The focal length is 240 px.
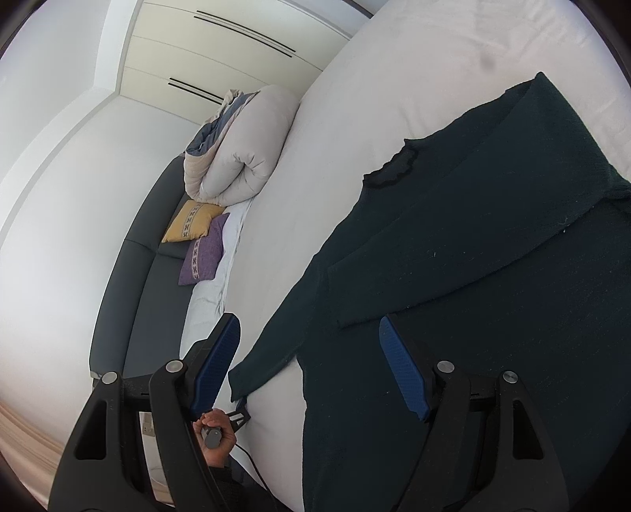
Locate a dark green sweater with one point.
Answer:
(493, 276)

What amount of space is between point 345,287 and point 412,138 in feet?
1.016

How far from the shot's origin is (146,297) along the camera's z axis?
1.338m

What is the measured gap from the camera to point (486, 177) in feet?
0.775

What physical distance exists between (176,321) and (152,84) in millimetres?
2595

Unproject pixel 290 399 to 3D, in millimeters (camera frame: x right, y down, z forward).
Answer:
(-39, 310, 455)

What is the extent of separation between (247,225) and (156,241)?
816 mm

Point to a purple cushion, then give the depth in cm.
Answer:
[201, 256], 131.4 cm

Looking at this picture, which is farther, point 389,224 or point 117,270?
point 117,270

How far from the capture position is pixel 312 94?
1182 millimetres

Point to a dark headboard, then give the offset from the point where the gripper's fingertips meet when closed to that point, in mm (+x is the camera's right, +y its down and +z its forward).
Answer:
(130,284), offset (-1186, 159, 1180)

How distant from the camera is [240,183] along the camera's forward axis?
4.247ft

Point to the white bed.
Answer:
[394, 79]

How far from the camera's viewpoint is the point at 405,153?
0.374 meters

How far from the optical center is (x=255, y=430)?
52.3 centimetres

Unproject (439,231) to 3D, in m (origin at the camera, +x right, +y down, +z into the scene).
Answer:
(0.170, -0.030, 0.284)

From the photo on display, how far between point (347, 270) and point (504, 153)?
31.8 cm

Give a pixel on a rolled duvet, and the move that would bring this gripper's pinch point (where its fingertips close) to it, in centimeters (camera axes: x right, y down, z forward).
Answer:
(241,150), offset (-32.7, -54.4, 94.9)

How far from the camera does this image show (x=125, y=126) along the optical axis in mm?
1805

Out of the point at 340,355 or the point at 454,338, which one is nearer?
the point at 454,338

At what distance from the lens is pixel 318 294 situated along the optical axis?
1.560ft

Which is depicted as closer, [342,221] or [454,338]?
[454,338]

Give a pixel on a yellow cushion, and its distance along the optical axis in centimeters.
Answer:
[189,223], 141.9 centimeters
